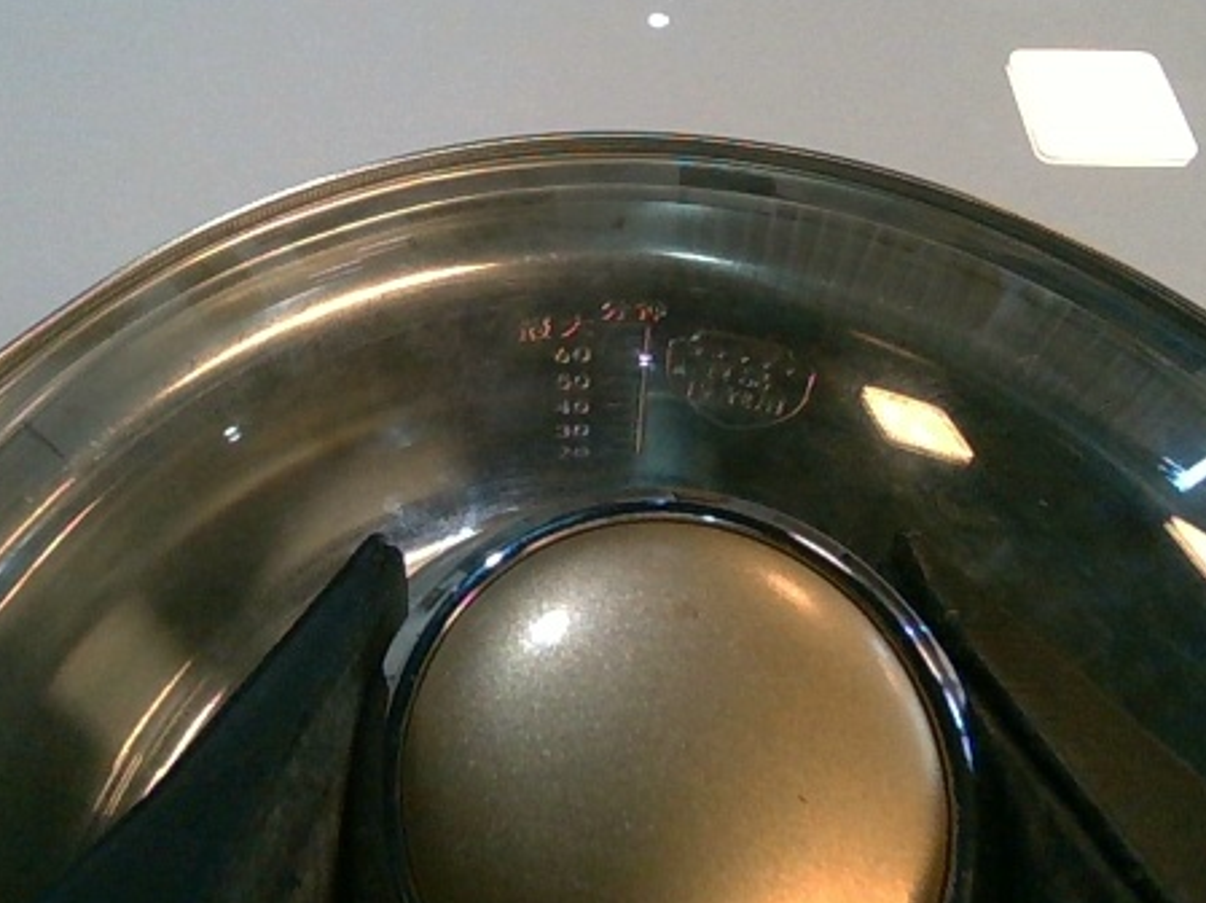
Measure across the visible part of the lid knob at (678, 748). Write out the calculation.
True size ≈ 3.8 cm
Edges: (401, 748), (938, 748)
Size in the image = 938 - 401 = 537 px
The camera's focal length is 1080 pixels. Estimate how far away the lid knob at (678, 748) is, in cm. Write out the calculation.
Distance = focal length × true size / size in the image = 1080 × 3.8 / 537 = 7.6 cm
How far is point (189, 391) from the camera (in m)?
0.176
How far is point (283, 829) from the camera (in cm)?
6.9
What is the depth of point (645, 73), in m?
0.436
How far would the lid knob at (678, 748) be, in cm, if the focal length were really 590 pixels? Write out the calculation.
Distance = focal length × true size / size in the image = 590 × 3.8 / 537 = 4.2 cm
